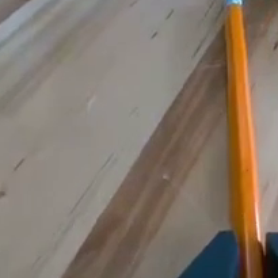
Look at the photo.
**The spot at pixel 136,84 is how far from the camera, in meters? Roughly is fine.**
It's roughly 0.16 m from the lens.

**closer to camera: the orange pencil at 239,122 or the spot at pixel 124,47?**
That's the orange pencil at 239,122.

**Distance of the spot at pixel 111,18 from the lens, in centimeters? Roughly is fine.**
19 cm from the camera.

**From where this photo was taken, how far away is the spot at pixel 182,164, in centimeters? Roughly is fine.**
About 13 cm from the camera.

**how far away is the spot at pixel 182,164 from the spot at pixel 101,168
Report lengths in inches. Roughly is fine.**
approx 1 in

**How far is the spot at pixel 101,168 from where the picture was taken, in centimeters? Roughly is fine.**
Depth: 13 cm.

